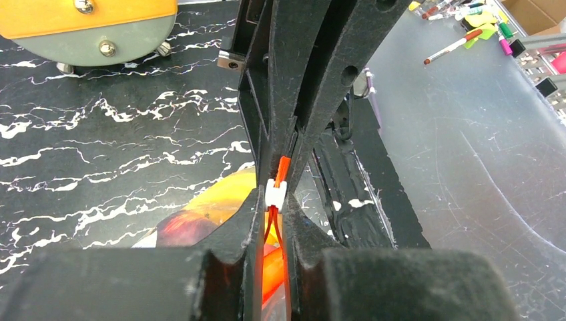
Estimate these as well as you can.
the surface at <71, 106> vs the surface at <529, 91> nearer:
surface at <71, 106>
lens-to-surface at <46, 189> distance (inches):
15.2
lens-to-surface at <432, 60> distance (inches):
22.8
